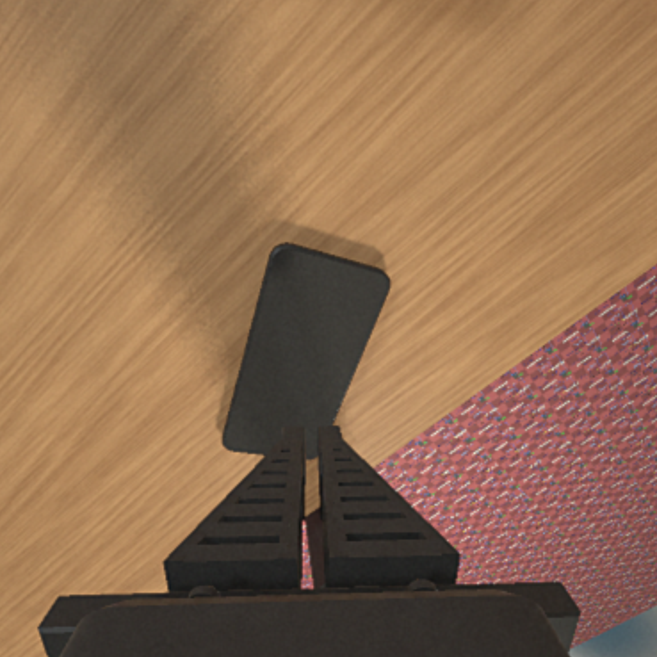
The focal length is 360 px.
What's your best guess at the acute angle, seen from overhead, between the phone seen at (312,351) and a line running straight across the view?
71°.

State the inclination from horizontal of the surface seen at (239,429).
0°.

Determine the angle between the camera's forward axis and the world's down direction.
29°.

